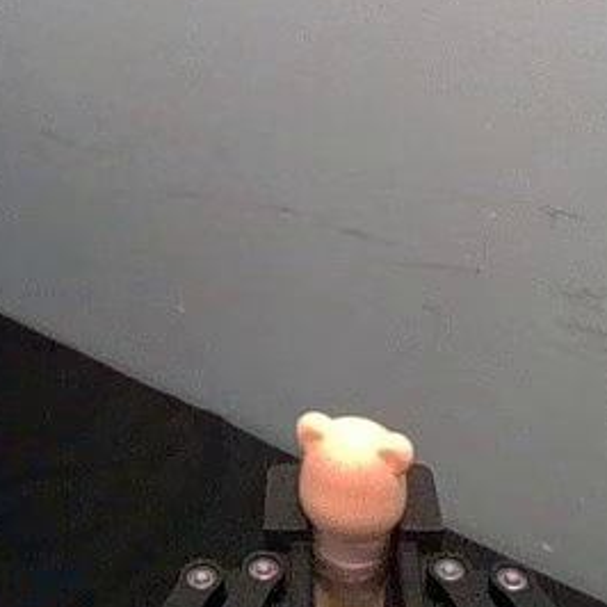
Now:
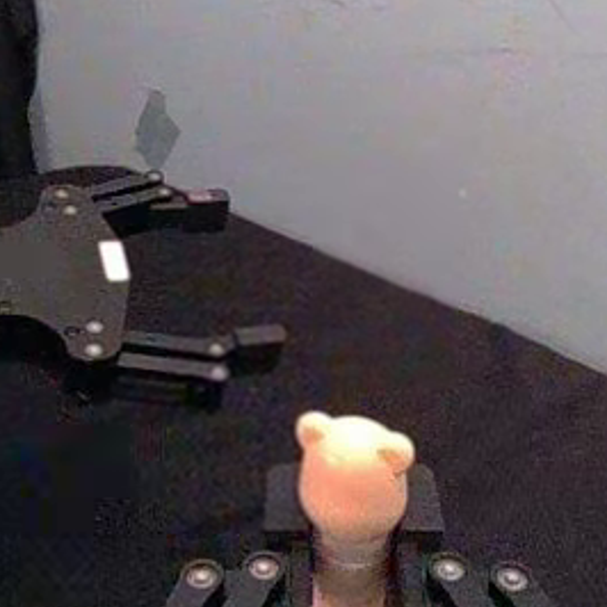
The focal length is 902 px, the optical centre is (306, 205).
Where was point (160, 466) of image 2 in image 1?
out of view
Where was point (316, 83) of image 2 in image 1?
[57, 208]
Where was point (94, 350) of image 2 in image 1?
out of view
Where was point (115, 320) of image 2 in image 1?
out of view
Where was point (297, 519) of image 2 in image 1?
on the gripper
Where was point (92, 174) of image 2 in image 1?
out of view
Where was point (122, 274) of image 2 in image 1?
out of view
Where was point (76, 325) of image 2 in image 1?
out of view
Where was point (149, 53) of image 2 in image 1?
out of view
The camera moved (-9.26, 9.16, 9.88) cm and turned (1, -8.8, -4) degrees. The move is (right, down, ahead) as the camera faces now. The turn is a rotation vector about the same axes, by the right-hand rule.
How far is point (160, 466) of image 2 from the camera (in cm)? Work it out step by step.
Same point in image 1: out of view, so can't triangulate
Estimated depth ≈ 42.9 cm
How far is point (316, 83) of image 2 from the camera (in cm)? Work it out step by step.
Same point in image 1: (57, 208)
Lens distortion: small
With the camera's turn undone = (57, 208) rotated by (-1, 8.8, 4) degrees = (201, 211)
Parallax in y = 211 - 83 = 128 px
Pixels from centre = 211 - 205 = 6 px
Depth = (focal length * move down - pixels from centre * move ahead) / parallax = (902 * 9.16 - 6 * 9.88) / 128 = (8262.32 - 59.28) / 128 = 8203.04 / 128 = 64.1 cm
